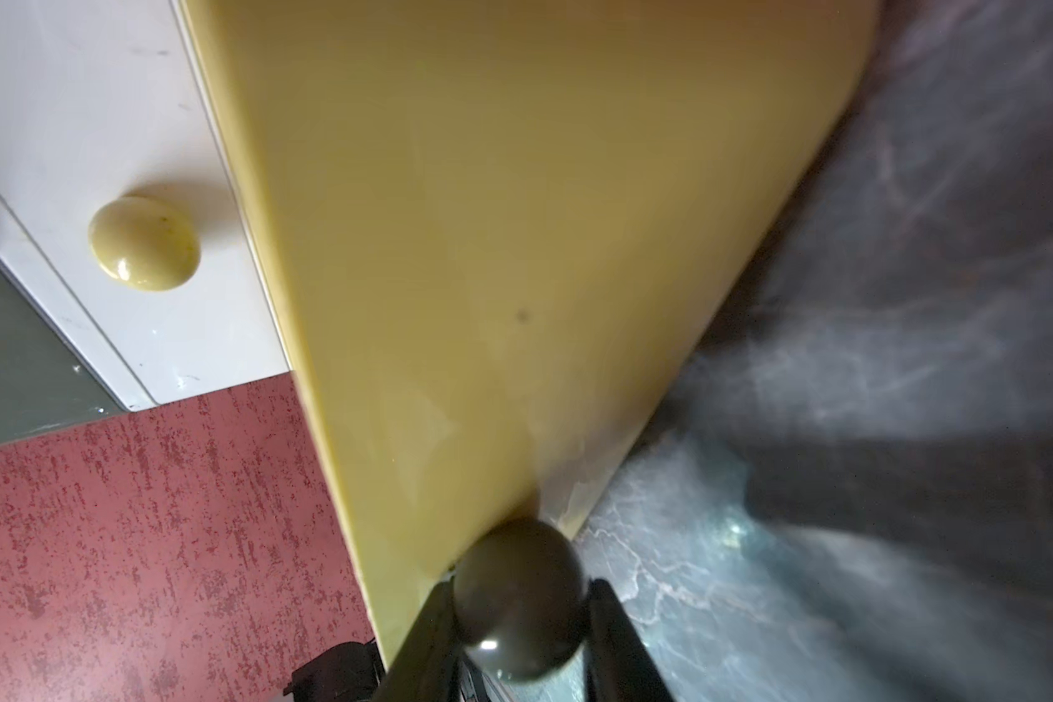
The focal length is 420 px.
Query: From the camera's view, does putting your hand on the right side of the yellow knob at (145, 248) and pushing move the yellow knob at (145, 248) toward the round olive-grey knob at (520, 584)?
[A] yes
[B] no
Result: B
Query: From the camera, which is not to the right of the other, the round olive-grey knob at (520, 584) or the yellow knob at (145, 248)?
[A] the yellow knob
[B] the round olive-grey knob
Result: A
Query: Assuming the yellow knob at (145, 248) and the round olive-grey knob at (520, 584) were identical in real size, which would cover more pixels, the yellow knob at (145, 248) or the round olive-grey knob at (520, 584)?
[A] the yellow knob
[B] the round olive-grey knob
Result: B
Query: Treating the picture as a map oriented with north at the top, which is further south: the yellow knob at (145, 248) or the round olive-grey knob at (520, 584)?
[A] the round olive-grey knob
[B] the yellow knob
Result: A
